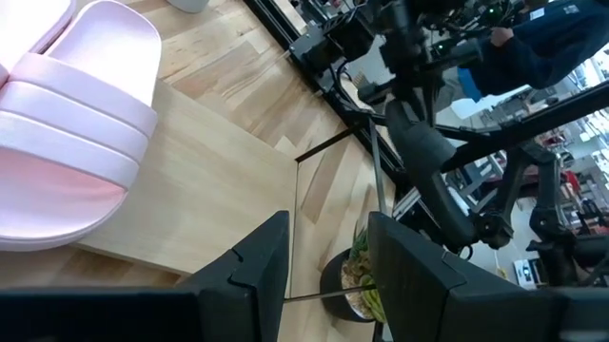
Operator: How far left/right must the TCP travel to sit in line with the pink slide at (79, 115)?
(A) left: 172 millimetres (B) right: 172 millimetres
Robot: A
Operator: Forward distance along the approach axis, fingertips to the pink slide at (79, 115)?
(A) 121 millimetres (B) 243 millimetres
Robot: A
